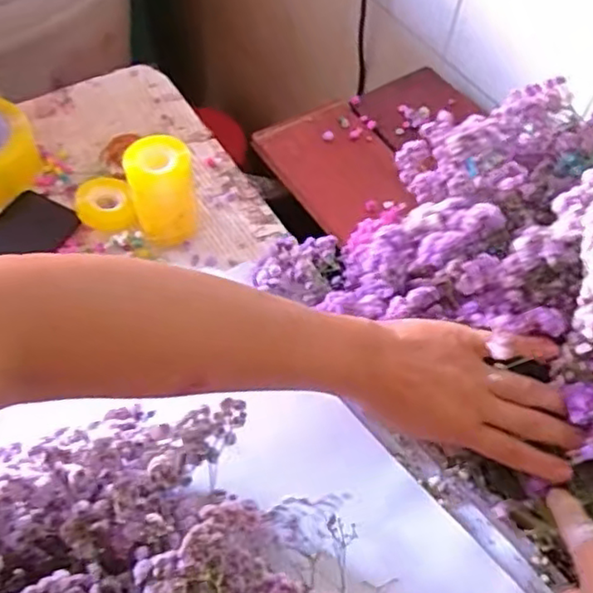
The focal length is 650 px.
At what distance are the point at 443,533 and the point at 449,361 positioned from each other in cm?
12.8

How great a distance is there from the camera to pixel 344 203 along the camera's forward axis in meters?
0.737

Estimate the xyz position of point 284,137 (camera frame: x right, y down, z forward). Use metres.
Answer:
(-0.013, -0.177, 0.727)

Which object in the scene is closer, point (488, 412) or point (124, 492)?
point (124, 492)

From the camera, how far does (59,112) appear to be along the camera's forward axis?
2.501ft

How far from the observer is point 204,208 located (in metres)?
0.675

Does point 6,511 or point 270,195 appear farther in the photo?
point 270,195

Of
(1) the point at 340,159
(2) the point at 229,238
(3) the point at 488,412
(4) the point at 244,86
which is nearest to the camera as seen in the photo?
(3) the point at 488,412

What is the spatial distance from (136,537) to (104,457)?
50 millimetres

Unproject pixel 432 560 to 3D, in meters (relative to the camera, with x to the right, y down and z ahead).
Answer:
(0.097, 0.189, 0.470)

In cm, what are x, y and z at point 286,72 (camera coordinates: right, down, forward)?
(-2.2, -52.5, 153.4)

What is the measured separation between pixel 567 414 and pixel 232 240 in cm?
34.9

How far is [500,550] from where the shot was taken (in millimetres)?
484

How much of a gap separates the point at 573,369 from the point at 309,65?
1.184 meters

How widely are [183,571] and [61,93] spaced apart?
0.625m

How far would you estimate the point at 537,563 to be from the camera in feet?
1.598

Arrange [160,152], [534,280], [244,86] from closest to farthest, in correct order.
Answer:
1. [534,280]
2. [160,152]
3. [244,86]

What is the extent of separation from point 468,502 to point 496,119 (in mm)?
309

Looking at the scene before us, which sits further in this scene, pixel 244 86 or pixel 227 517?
pixel 244 86

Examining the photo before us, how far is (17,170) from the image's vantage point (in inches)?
25.90

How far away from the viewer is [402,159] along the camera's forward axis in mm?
582

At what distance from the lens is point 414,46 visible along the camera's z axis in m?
0.877

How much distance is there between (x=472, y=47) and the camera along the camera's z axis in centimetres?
79.4
